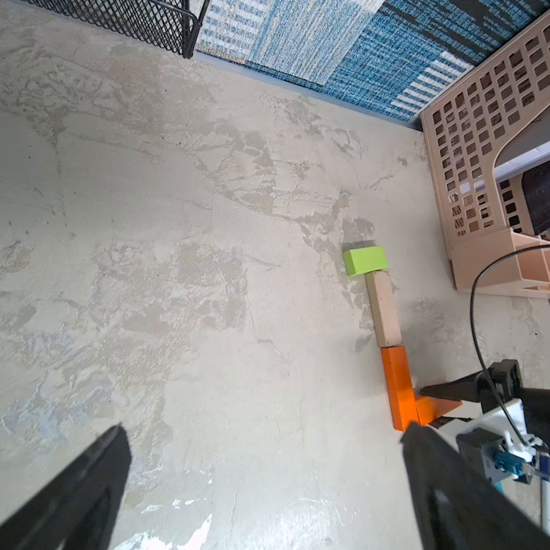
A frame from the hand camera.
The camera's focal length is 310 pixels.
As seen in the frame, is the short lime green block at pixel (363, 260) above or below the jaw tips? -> above
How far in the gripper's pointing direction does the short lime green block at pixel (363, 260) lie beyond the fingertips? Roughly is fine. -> 29 cm
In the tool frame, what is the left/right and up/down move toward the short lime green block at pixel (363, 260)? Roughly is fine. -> right 11 cm, down 8 cm
